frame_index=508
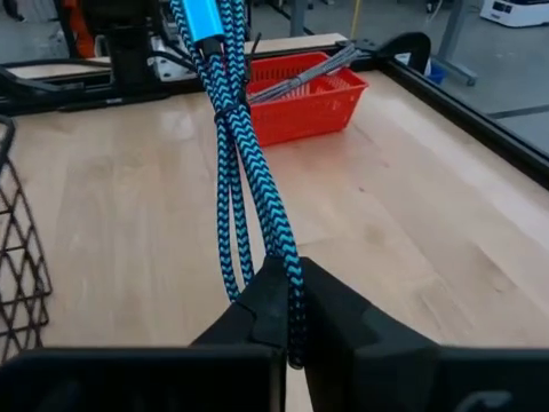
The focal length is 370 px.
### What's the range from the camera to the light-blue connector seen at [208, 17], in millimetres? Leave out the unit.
113

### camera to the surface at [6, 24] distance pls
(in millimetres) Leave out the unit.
3078

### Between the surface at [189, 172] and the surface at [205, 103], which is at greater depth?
surface at [205, 103]

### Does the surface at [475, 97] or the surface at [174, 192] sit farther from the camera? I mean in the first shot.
surface at [475, 97]

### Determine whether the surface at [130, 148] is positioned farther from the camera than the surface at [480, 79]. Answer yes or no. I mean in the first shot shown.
No.

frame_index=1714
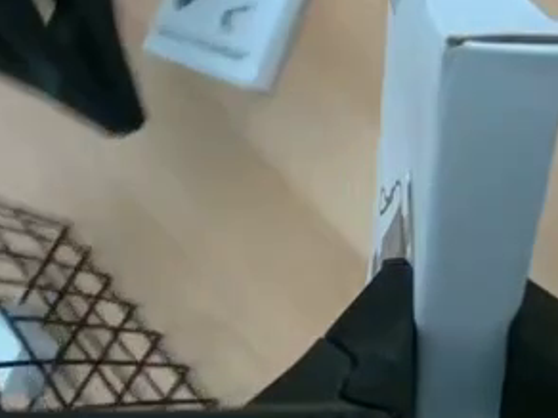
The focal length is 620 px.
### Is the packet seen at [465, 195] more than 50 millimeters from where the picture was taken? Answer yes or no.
Yes.

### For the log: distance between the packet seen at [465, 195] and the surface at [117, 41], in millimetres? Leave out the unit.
233

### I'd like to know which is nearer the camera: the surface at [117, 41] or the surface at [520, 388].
surface at [520, 388]

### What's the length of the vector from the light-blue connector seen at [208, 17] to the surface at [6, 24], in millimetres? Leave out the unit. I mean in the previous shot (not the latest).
4069

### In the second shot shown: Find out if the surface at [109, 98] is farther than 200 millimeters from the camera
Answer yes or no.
Yes.

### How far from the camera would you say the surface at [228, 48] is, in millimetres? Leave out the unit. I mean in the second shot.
331

